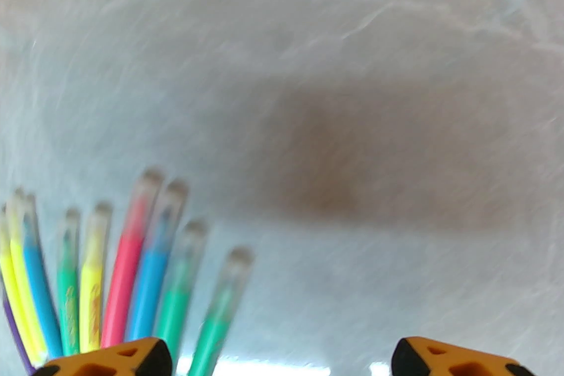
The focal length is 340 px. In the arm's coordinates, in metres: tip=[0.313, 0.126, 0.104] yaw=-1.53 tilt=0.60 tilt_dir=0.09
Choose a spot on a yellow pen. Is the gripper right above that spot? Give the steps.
Yellow pen: pixel (90, 287)
Spot straight below the gripper: (285, 288)
Gap right in the image ≈ -0.128 m
Gap up in the image ≈ -0.006 m
Image right, in the arm's axes = (cos(yaw), sin(yaw)) = (cos(-1.53), sin(-1.53)) = (0.041, -0.999)
Image up, in the arm's axes = (-sin(yaw), cos(yaw)) = (0.999, 0.041)
Move = gap right · image right + gap up · image up = -0.128 · (0.041, -0.999) + (-0.006) · (0.999, 0.041) = (-0.011, 0.128) m
Target = tip + move = (0.313, 0.126) + (-0.011, 0.128) = (0.302, 0.254) m
Distance to move = √((-0.011)² + 0.128²) = 0.128 m
Lined up (within 0.02 m)? 0.128 ≥ 0.02, so no
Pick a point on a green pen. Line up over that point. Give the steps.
Green pen: pixel (233, 276)
Spot straight below the gripper: (285, 288)
Gap right in the image ≈ -0.031 m
Gap up in the image ≈ 0.007 m
Image right, in the arm's axes = (cos(yaw), sin(yaw)) = (cos(-1.53), sin(-1.53)) = (0.041, -0.999)
Image up, in the arm's axes = (-sin(yaw), cos(yaw)) = (0.999, 0.041)
Move = gap right · image right + gap up · image up = -0.031 · (0.041, -0.999) + 0.007 · (0.999, 0.041) = (0.006, 0.031) m
Target = tip + move = (0.313, 0.126) + (0.006, 0.031) = (0.319, 0.157) m
Distance to move = √(0.006² + 0.031²) = 0.032 m
Lined up before moving (within 0.02 m)? 0.032 ≥ 0.02, so no
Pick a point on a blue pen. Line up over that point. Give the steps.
Blue pen: pixel (170, 202)
Spot straight below the gripper: (285, 288)
Gap right in the image ≈ -0.071 m
Gap up in the image ≈ 0.052 m
Image right, in the arm's axes = (cos(yaw), sin(yaw)) = (cos(-1.53), sin(-1.53)) = (0.041, -0.999)
Image up, in the arm's axes = (-sin(yaw), cos(yaw)) = (0.999, 0.041)
Move = gap right · image right + gap up · image up = -0.071 · (0.041, -0.999) + 0.052 · (0.999, 0.041) = (0.049, 0.073) m
Target = tip + move = (0.313, 0.126) + (0.049, 0.073) = (0.362, 0.199) m
Distance to move = √(0.049² + 0.073²) = 0.088 m
Lined up before moving (within 0.02 m)? 0.088 ≥ 0.02, so no
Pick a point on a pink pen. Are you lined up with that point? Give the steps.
Pink pen: pixel (145, 189)
Spot straight below the gripper: (285, 288)
Gap right in the image ≈ -0.088 m
Gap up in the image ≈ 0.061 m
Image right, in the arm's axes = (cos(yaw), sin(yaw)) = (cos(-1.53), sin(-1.53)) = (0.041, -0.999)
Image up, in the arm's axes = (-sin(yaw), cos(yaw)) = (0.999, 0.041)
Move = gap right · image right + gap up · image up = -0.088 · (0.041, -0.999) + 0.061 · (0.999, 0.041) = (0.057, 0.090) m
Target = tip + move = (0.313, 0.126) + (0.057, 0.090) = (0.370, 0.216) m
Distance to move = √(0.057² + 0.090²) = 0.107 m
Lined up (within 0.02 m)? 0.107 ≥ 0.02, so no
